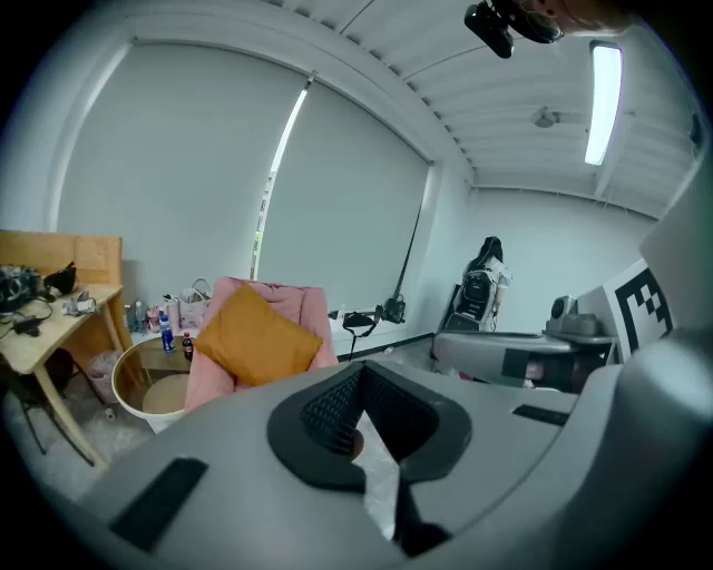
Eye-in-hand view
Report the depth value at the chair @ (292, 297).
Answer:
Approximately 0.94 meters.
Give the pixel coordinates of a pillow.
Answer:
(253, 333)
